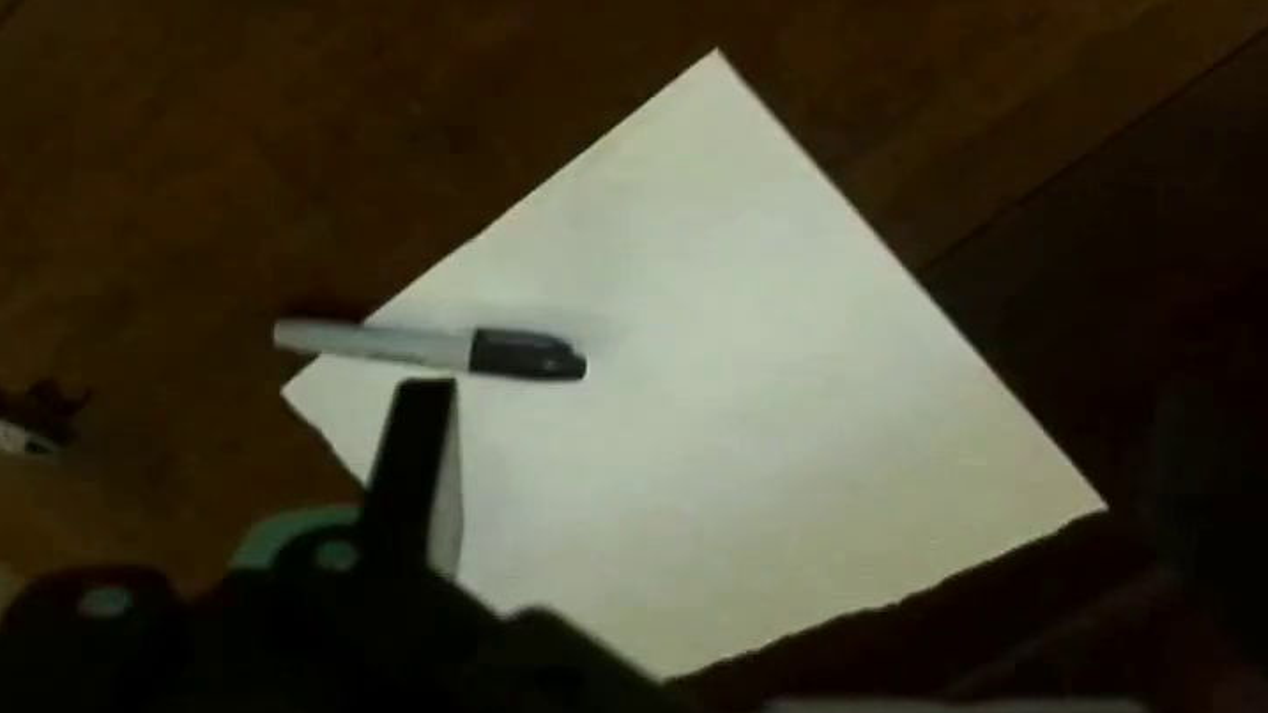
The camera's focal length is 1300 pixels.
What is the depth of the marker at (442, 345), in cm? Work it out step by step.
Actual size ≈ 13.6 cm
Endpoints: (275, 327), (584, 362)
Size in the image = √((584 − 275)² + (362 − 327)²) = 311 px
Depth = focal length × actual size ÷ size in the image = 1300 × 13.6 ÷ 311 = 56.8 cm
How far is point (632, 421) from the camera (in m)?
0.602
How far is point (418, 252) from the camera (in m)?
0.561
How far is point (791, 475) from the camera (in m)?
0.615
